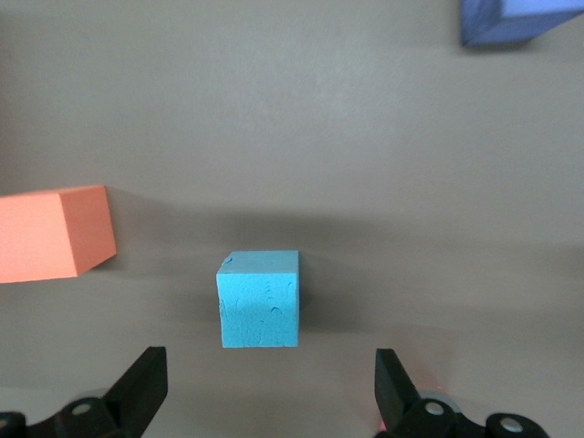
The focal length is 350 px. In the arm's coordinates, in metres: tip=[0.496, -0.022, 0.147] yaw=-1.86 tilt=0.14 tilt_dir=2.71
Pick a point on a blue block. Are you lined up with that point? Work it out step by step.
Blue block: at (258, 283)
Where the gripper would land: (282, 280)
Error right in the picture ≈ -0.017 m
Error up in the picture ≈ -0.001 m
Picture right, in the arm's axes = (cos(yaw), sin(yaw)) = (cos(-1.86), sin(-1.86)) = (-0.285, -0.958)
Picture up, in the arm's axes = (-sin(yaw), cos(yaw)) = (0.958, -0.285)
Move = error right × picture right + error up × picture up = -0.017 × (-0.285, -0.958) + (-0.001) × (0.958, -0.285) = (0.004, 0.017) m
Target = tip + move = (0.496, -0.022) + (0.004, 0.017) = (0.500, -0.005) m
Length of the move = √(0.004² + 0.017²) = 0.017 m
Lined up (within 0.02 m)? 0.017 < 0.02, so yes
